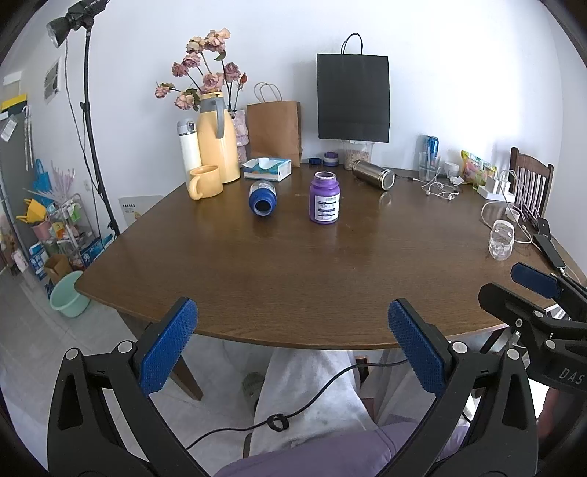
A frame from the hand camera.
Say the depth of the surface at (328, 423). In cm, please. Round it. Spell it out.
Twenty-three centimetres
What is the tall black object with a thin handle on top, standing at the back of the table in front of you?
It is a black paper bag.
Say how much deeper the surface at (223, 186) sits than the surface at (244, 290). In cm, please. Round it. Spell it out.
Thirty-eight centimetres
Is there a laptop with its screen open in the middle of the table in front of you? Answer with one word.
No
Work out whether the surface at (159, 87) or the wooden table at (293, 279) is the more distant one.
The surface at (159, 87)
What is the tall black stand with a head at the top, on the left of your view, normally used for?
Lighting up an area
